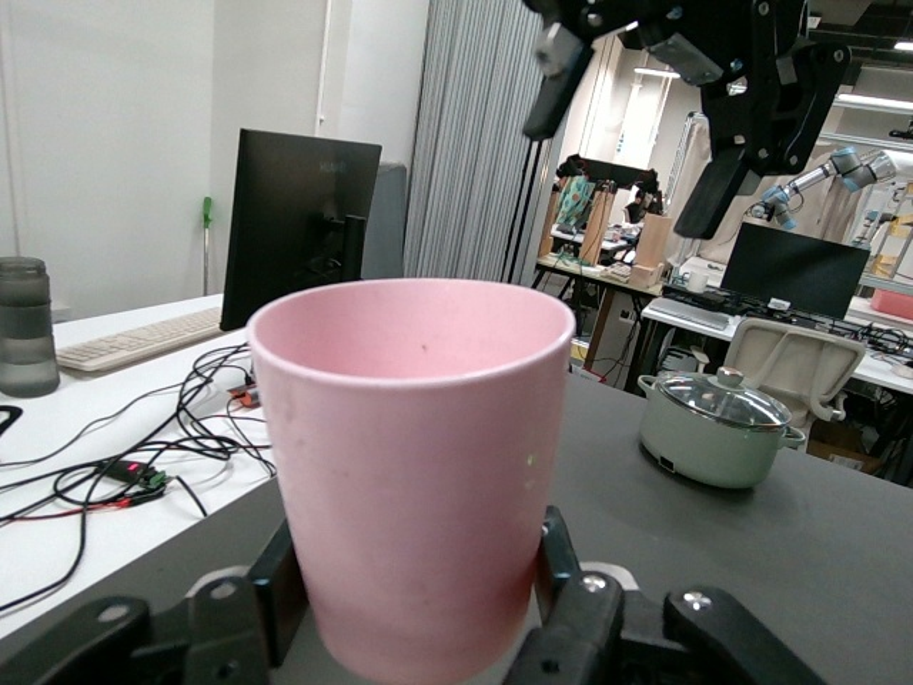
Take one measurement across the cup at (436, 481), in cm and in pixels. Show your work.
True size ~ 5.5 cm
Edges: (280, 481), (549, 481)
Size in the image = 549 - 280 = 269 px
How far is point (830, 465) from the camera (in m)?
1.182
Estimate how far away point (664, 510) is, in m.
0.903
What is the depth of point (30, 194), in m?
1.929
